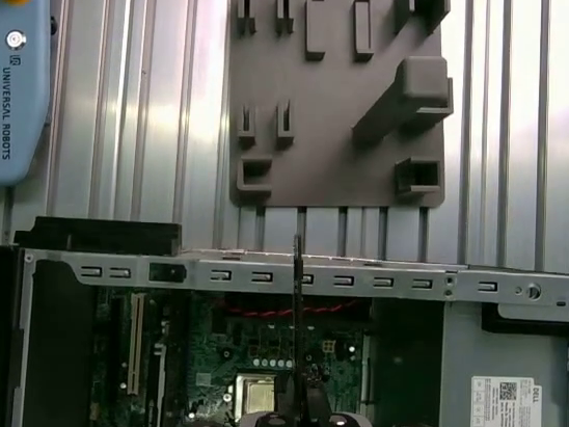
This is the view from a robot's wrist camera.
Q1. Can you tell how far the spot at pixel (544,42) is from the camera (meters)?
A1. Close to 0.428 meters.

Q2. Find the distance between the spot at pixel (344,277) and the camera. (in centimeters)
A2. The depth is 22.3 centimeters.

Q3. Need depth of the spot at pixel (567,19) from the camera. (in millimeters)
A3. Approximately 432 millimeters.

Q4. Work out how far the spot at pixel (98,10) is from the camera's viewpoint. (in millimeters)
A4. Looks like 396 millimeters.

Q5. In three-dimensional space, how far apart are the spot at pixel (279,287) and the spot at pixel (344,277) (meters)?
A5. Just about 0.035 meters.

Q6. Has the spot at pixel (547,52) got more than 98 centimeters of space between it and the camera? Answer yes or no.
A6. No

